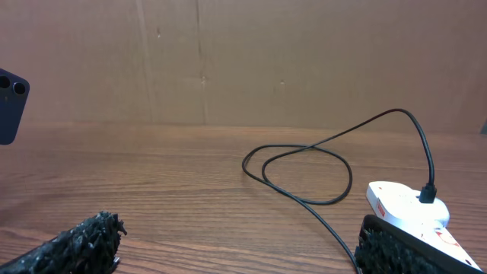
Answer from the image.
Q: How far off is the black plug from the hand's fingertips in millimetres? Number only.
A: 282
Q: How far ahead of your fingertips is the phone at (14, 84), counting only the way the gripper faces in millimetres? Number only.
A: 188
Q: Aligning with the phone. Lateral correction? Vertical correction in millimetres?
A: left by 245, then up by 12
